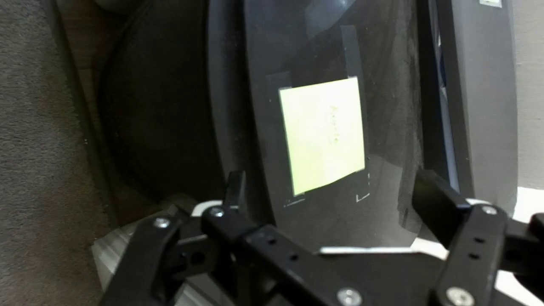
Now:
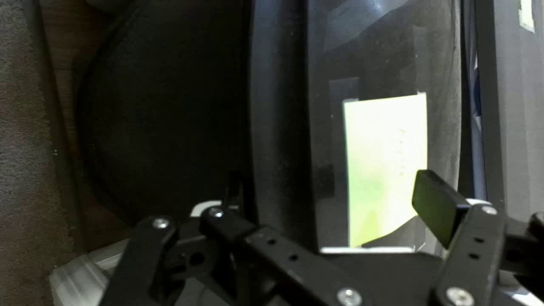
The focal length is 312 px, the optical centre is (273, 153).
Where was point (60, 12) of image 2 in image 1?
[77, 17]
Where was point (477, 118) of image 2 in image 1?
[443, 89]
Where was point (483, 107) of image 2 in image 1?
[447, 80]
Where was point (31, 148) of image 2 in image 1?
[66, 139]
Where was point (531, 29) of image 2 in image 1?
[496, 4]
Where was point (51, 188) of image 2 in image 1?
[85, 173]
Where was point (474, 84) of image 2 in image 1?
[440, 60]
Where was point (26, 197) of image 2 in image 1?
[66, 181]
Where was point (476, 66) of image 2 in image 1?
[439, 43]
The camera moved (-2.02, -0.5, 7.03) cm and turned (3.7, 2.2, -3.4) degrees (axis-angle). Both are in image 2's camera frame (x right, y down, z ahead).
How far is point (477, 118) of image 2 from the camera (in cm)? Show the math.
Same point in image 1: (443, 89)
Lens distortion: small
With the camera's turn undone = (443, 89) rotated by (-3.7, -2.2, 3.4) degrees = (429, 120)
Parallax in x = 429 - 477 = -48 px
Pixels from centre = 429 - 273 = 156 px
Depth = (focal length · move right - pixels from centre · move ahead) / parallax = (312 · (-2.02) - 156 · 7.03) / (-48) = (-630.24 - 1096.68) / (-48) = -1726.92 / (-48) = 36.0 cm
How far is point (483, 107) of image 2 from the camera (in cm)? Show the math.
Same point in image 1: (447, 80)
Lens distortion: small
With the camera's turn undone = (447, 80) rotated by (-3.7, -2.2, 3.4) degrees = (433, 112)
Parallax in x = 433 - 483 = -50 px
Pixels from centre = 433 - 273 = 160 px
Depth = (focal length · move right - pixels from centre · move ahead) / parallax = (312 · (-2.02) - 160 · 7.03) / (-50) = (-630.24 - 1124.8) / (-50) = -1755.04 / (-50) = 35.1 cm
